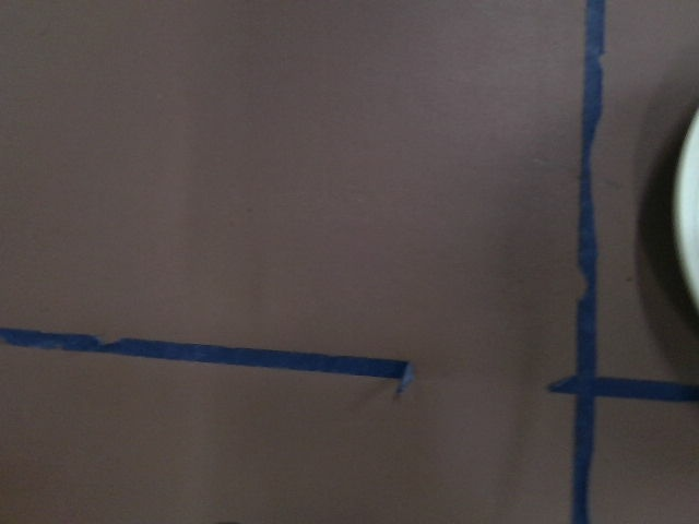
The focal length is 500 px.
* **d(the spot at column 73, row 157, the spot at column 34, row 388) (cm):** 14
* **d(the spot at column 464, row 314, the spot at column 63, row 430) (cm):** 24
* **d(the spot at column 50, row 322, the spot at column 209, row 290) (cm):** 10
